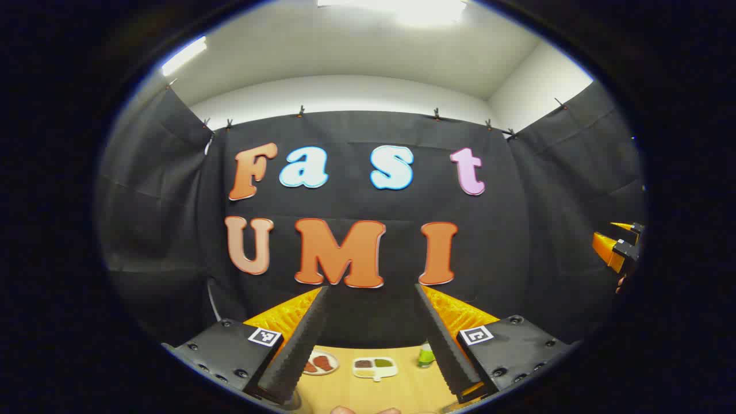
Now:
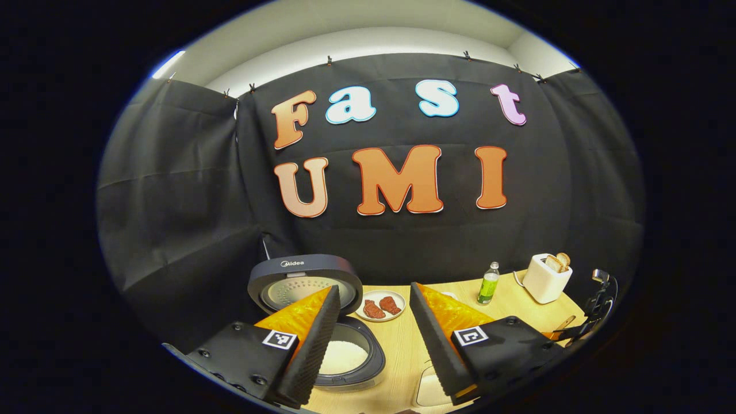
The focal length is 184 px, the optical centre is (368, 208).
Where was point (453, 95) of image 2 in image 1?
[408, 164]
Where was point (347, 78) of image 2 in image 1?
[310, 136]
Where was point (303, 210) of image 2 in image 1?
[246, 266]
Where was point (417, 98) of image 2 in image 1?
[370, 167]
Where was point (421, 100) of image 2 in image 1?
[373, 169]
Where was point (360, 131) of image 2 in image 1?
[308, 198]
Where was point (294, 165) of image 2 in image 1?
[243, 221]
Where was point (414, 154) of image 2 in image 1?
[357, 230]
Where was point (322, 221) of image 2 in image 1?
[263, 279]
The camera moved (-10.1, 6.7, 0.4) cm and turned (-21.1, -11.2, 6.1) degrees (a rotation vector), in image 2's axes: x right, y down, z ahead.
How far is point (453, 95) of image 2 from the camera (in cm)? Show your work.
In image 1: (408, 164)
Lens distortion: too large to triangulate
Depth by eye ≈ 65.4 cm
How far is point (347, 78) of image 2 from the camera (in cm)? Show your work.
In image 1: (310, 136)
Lens distortion: too large to triangulate
Depth by eye ≈ 74.3 cm
